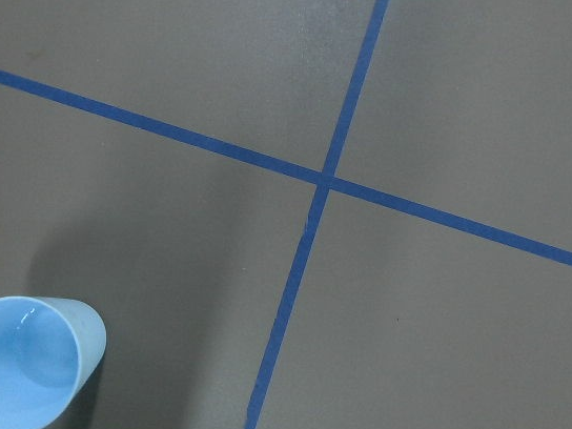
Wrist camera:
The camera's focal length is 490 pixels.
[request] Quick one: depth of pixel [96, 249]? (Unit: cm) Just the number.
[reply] 36.2
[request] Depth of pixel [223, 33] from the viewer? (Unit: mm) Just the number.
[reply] 380
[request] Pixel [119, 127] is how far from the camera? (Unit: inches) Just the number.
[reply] 14.5
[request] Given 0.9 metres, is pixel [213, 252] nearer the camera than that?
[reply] yep
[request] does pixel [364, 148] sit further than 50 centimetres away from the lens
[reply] nope
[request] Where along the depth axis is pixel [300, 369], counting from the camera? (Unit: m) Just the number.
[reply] 0.368
